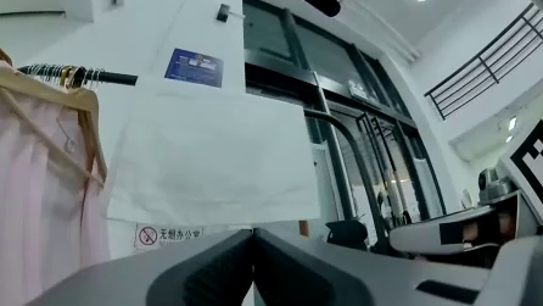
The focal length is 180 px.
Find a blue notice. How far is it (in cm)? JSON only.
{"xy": [195, 67], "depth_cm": 96.0}
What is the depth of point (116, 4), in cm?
100.5
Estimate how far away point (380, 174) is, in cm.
178.2
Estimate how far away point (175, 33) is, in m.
1.049
